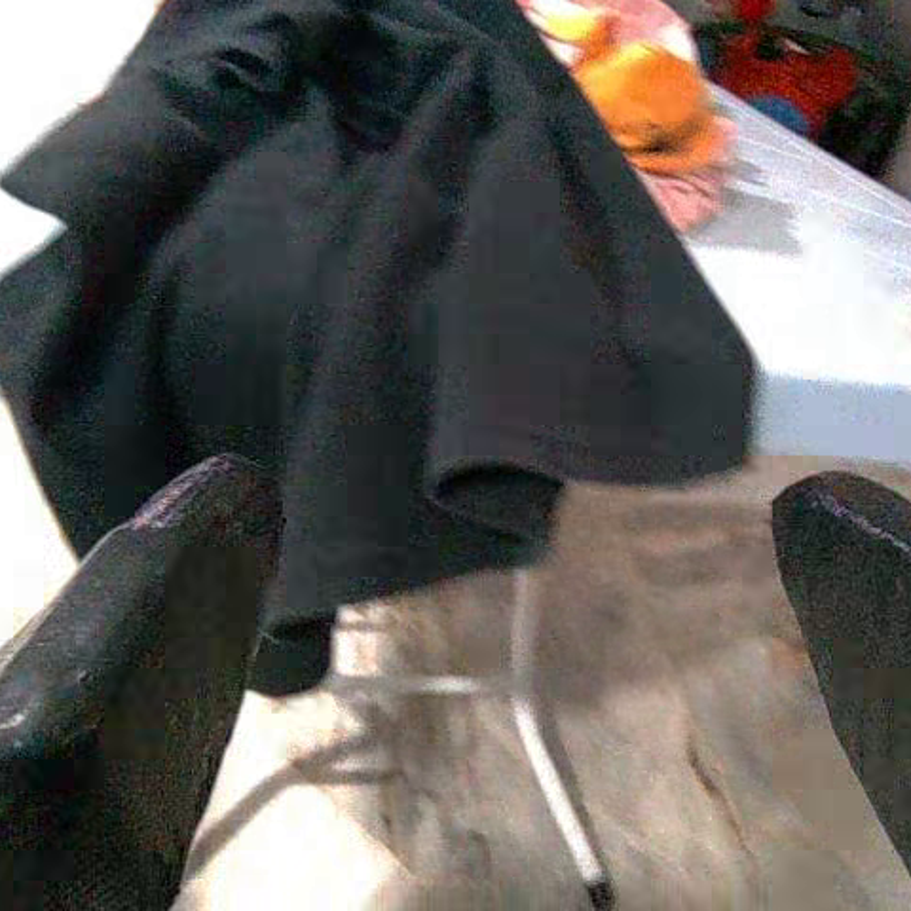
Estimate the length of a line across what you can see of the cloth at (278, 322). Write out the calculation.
Actual size ≈ 23.0 cm
Endpoints: (28, 451), (616, 149)
Size in the image = √((616 − 28)² + (451 − 149)²) = 661 px
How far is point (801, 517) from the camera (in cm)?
9.6
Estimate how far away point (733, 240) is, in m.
0.412
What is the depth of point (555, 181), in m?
0.271
